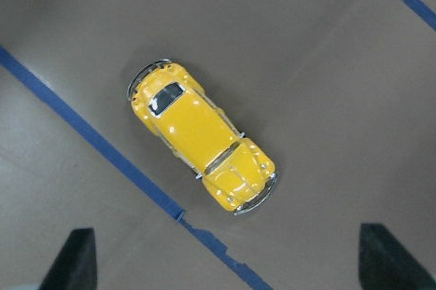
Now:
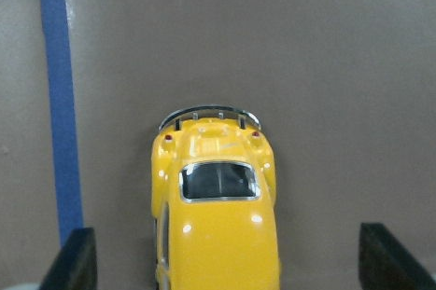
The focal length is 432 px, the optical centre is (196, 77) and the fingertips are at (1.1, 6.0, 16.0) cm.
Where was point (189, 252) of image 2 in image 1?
[179, 136]
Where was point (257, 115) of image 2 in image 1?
[165, 57]
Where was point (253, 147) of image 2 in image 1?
[172, 73]
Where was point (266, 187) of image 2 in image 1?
[190, 84]
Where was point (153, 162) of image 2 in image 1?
[138, 115]
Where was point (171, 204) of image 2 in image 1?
[157, 125]
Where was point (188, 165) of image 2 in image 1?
[150, 101]
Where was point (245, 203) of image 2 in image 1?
[184, 97]
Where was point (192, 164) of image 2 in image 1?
[152, 99]
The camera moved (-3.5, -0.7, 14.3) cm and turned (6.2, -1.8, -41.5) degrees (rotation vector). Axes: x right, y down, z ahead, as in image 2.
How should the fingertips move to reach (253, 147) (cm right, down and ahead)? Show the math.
Same point in image 1: (172, 73)
Lens distortion: small
Corrected for the turn = (172, 73) rotated by (-6.2, 1.8, 41.5) degrees = (177, 106)
Shift in x = 177 - 253 = -76 px
Pixels from centre = 177 - 196 = -19 px
Depth = (focal length × move right - pixels from centre × move ahead) / shift = (432 × (-3.5) - (-19) × 14.3) / (-76) = (-1512 - (-271.7)) / (-76) = -1240.3 / (-76) = 16.3 cm
Right of the camera = (x - centre x) × depth / focal length = (253 - 196) × 16.3 / 432 = 2.2 cm
Down from the camera = (y - centre y) × depth / focal length = (147 - 77) × 16.3 / 432 = 2.6 cm
From the fingertips = (right, down, depth) - fingertips = (2.2, 2.6, 16.3) - (1.1, 6.0, 16.0) = (1.1, -3.4, 0.3) cm
Between the fingers? no
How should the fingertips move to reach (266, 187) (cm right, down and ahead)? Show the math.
Same point in image 1: (190, 84)
Lens distortion: small
Corrected for the turn = (190, 84) rotated by (-6.2, 1.8, 41.5) degrees = (183, 126)
Shift in x = 183 - 266 = -83 px
Pixels from centre = 183 - 196 = -13 px
Depth = (focal length × move right - pixels from centre × move ahead) / shift = (432 × (-3.5) - (-13) × 14.3) / (-83) = (-1512 - (-185.9)) / (-83) = -1326.1 / (-83) = 16.0 cm
Right of the camera = (x - centre x) × depth / focal length = (266 - 196) × 16.0 / 432 = 2.6 cm
Down from the camera = (y - centre y) × depth / focal length = (187 - 77) × 16.0 / 432 = 4.1 cm
From the fingertips = (right, down, depth) - fingertips = (2.6, 4.1, 16.0) - (1.1, 6.0, 16.0) = (1.5, -1.9, 0.0) cm
Between the fingers? no
